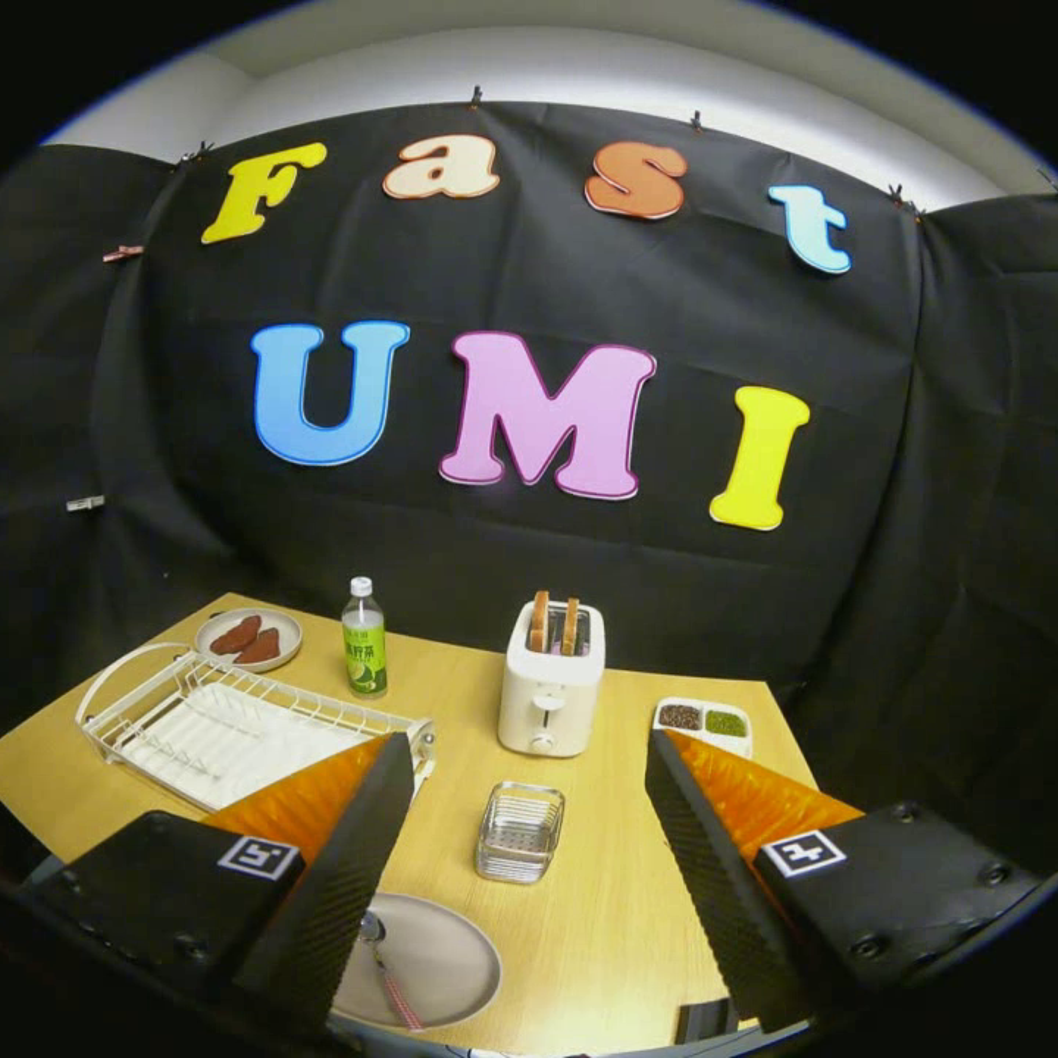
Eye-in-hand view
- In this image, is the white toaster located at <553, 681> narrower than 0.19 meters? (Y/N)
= Y
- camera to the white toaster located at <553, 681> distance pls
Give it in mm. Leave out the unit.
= 521
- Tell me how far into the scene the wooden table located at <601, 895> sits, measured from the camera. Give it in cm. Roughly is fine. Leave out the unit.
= 35
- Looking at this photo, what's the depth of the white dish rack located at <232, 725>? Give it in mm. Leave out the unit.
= 509
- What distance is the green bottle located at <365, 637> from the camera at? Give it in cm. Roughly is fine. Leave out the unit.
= 60
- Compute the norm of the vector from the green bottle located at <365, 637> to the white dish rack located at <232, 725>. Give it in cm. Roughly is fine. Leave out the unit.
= 24
